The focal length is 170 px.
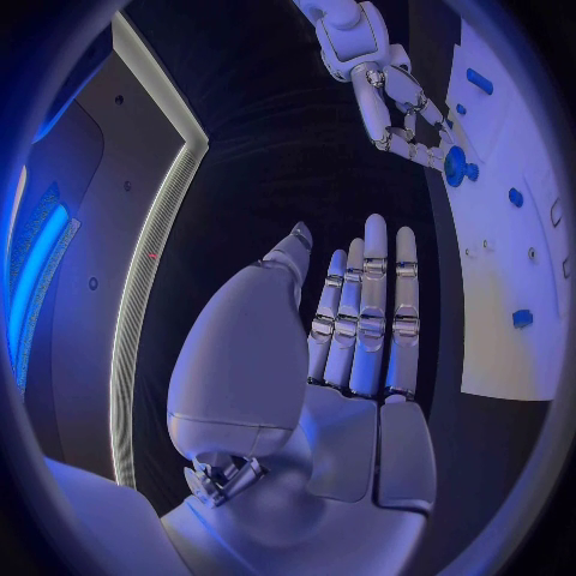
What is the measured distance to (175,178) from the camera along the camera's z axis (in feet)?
3.23

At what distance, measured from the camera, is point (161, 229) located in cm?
94.9

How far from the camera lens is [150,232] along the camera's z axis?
2.916 ft

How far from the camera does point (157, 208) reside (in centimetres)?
90.9
